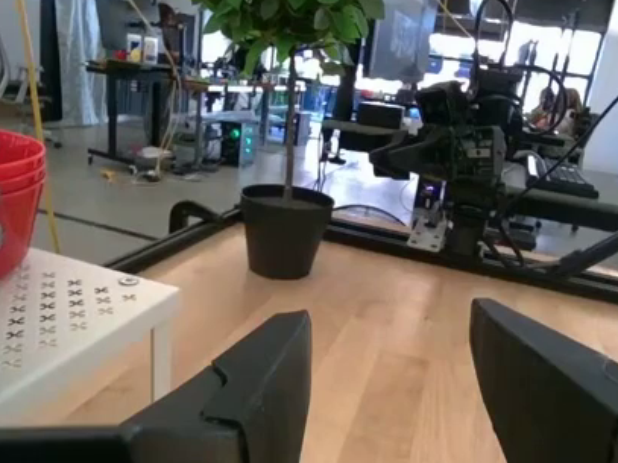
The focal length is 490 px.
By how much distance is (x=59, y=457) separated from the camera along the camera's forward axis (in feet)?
0.122

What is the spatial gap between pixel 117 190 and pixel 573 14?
4.615 meters

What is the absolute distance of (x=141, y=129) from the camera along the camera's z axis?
4.986 m

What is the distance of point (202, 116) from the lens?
183.16 inches

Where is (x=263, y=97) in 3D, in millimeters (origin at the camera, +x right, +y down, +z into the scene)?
(-474, -1417, 5259)

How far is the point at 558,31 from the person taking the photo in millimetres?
4873

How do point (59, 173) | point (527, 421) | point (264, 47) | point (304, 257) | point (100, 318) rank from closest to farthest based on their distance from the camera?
point (527, 421), point (100, 318), point (264, 47), point (304, 257), point (59, 173)

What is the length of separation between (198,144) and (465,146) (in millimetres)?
4315

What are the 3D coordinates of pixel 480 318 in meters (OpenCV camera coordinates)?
(0.035, 0.017, 0.097)

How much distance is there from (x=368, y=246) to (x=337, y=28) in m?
0.372

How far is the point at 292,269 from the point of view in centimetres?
63.0

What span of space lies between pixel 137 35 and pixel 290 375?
467.5 centimetres

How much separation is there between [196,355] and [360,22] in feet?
1.241

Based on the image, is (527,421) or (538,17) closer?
(527,421)

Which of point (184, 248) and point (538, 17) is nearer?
point (184, 248)

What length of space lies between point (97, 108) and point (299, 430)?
581.7cm

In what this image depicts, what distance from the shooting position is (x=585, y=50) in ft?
15.975

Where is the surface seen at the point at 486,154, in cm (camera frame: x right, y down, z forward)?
(21.0, -9.1, 56.6)

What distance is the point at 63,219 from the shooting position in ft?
10.487

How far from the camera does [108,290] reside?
259 millimetres

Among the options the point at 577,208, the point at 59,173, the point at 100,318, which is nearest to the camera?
the point at 100,318

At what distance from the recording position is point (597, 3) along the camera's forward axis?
4.744 metres
